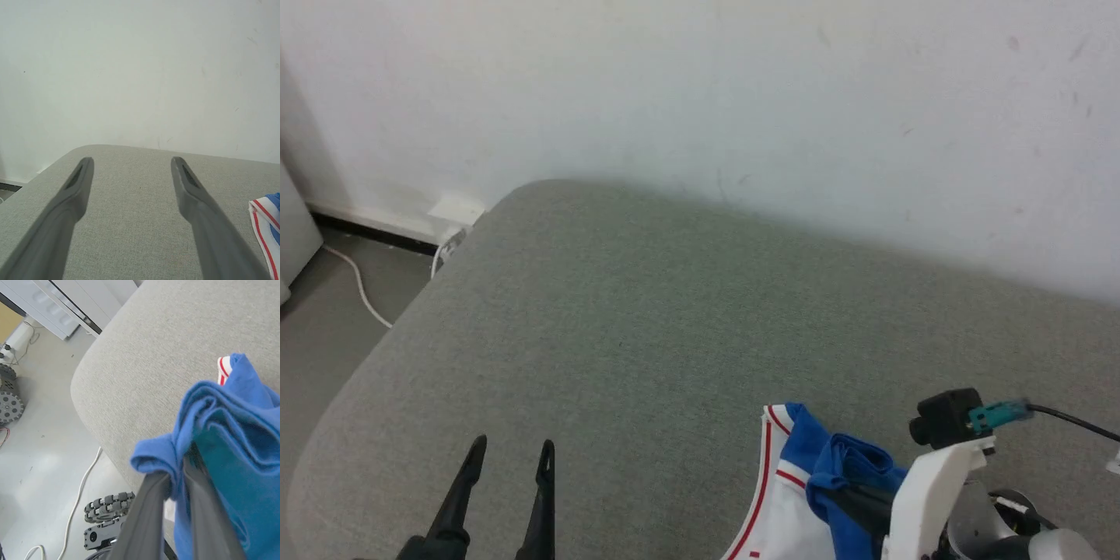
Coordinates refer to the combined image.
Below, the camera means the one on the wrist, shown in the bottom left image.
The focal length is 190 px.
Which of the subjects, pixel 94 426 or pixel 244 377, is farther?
pixel 94 426

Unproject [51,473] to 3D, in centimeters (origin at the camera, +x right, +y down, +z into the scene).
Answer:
(-44.1, 27.5, 107.5)

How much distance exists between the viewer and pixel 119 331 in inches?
15.93

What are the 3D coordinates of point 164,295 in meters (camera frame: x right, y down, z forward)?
(0.047, -0.240, 0.363)

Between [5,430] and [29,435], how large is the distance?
365 mm

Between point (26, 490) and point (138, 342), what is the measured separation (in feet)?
3.674

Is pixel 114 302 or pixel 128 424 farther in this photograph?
pixel 114 302

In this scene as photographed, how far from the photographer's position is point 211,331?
25.3 cm

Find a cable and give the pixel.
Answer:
[78, 497]

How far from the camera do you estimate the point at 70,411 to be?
1242 mm

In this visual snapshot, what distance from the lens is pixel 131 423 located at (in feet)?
0.974

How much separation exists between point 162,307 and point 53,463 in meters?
1.007

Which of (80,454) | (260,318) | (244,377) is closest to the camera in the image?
(244,377)

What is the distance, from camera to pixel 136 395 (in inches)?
12.00

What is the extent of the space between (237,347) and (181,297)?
174mm

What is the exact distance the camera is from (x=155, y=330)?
331 millimetres

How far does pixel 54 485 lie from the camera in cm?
102.3

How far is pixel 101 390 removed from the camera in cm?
37.4
